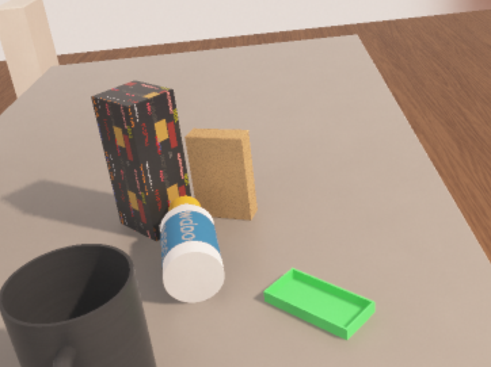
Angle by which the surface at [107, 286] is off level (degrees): 90 deg
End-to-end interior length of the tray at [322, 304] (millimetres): 71mm
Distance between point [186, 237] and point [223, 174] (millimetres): 104mm
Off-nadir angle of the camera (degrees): 62 deg
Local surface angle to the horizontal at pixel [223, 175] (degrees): 90 deg
